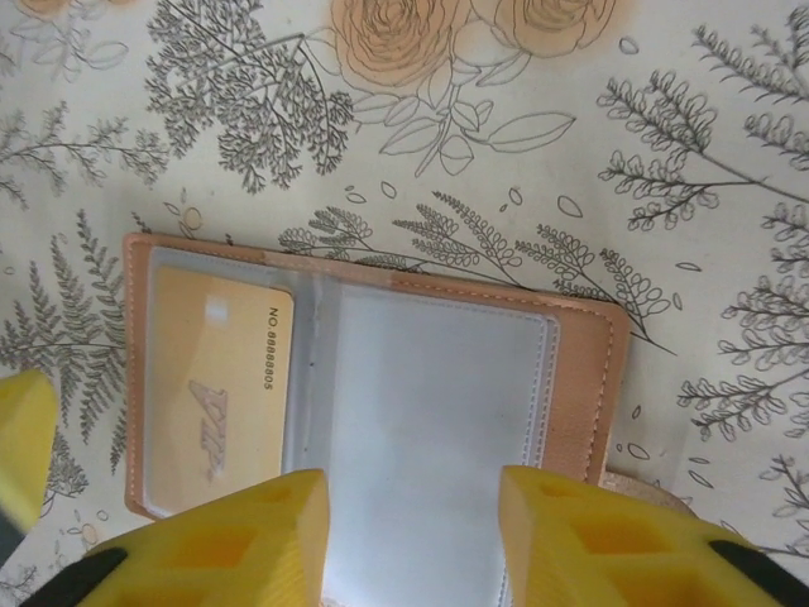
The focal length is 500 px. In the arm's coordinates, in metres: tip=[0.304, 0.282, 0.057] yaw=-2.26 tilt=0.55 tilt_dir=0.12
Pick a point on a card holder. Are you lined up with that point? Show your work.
Card holder: at (431, 382)
Going straight down, the gripper lands at: (476, 425)
Gap right in the image ≈ -0.013 m
Gap up in the image ≈ 0.011 m
Image right, in the arm's axes = (cos(yaw), sin(yaw)) = (cos(-2.26), sin(-2.26)) = (-0.636, -0.772)
Image up, in the arm's axes = (-sin(yaw), cos(yaw)) = (0.772, -0.636)
Move = gap right × image right + gap up × image up = -0.013 × (-0.636, -0.772) + 0.011 × (0.772, -0.636) = (0.017, 0.003) m
Target = tip + move = (0.304, 0.282) + (0.017, 0.003) = (0.321, 0.285) m
Length of the move = √(0.017² + 0.003²) = 0.017 m
Lined up (within 0.02 m)? 0.017 < 0.02, so yes
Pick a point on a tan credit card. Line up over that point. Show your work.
Tan credit card: at (220, 331)
Going straight down, the gripper lands at: (476, 425)
Gap right in the image ≈ -0.086 m
Gap up in the image ≈ 0.022 m
Image right, in the arm's axes = (cos(yaw), sin(yaw)) = (cos(-2.26), sin(-2.26)) = (-0.636, -0.772)
Image up, in the arm's axes = (-sin(yaw), cos(yaw)) = (0.772, -0.636)
Move = gap right × image right + gap up × image up = -0.086 × (-0.636, -0.772) + 0.022 × (0.772, -0.636) = (0.072, 0.052) m
Target = tip + move = (0.304, 0.282) + (0.072, 0.052) = (0.376, 0.334) m
Length of the move = √(0.072² + 0.052²) = 0.089 m
Already lined up (within 0.02 m)? 0.089 ≥ 0.02, so no
